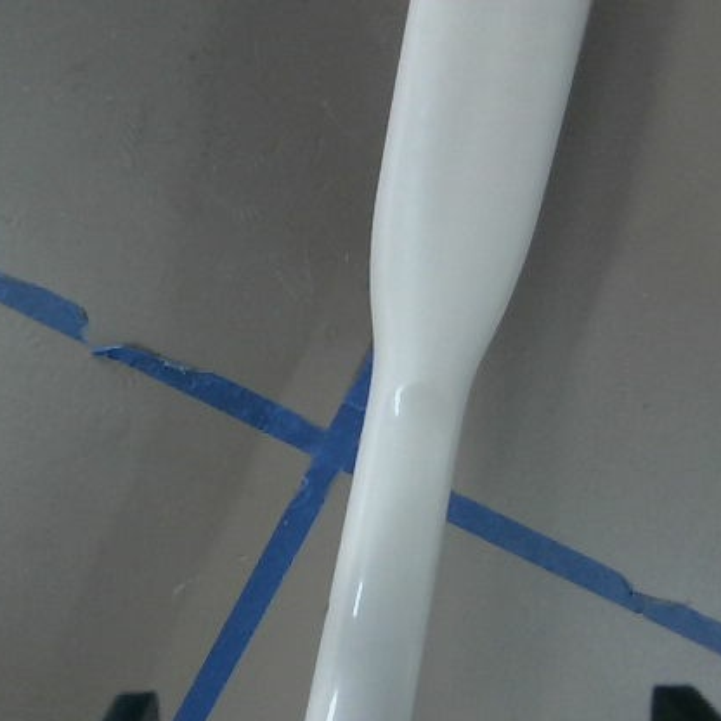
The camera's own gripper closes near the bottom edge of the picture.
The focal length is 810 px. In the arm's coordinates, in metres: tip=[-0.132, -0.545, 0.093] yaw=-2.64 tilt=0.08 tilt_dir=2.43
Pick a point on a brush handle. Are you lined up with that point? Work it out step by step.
Brush handle: at (486, 64)
Where the gripper would land: (390, 648)
Error right in the picture ≈ 0.024 m
Error up in the picture ≈ 0.128 m
Picture right, in the arm's axes = (cos(yaw), sin(yaw)) = (cos(-2.64), sin(-2.64)) = (-0.877, -0.481)
Picture up, in the arm's axes = (-sin(yaw), cos(yaw)) = (0.481, -0.877)
Move = error right × picture right + error up × picture up = 0.024 × (-0.877, -0.481) + 0.128 × (0.481, -0.877) = (0.041, -0.124) m
Goal = tip + move = (-0.132, -0.545) + (0.041, -0.124) = (-0.091, -0.669) m
Length of the move = √(0.041² + (-0.124)²) = 0.131 m
Lined up (within 0.02 m)? 0.131 ≥ 0.02, so no
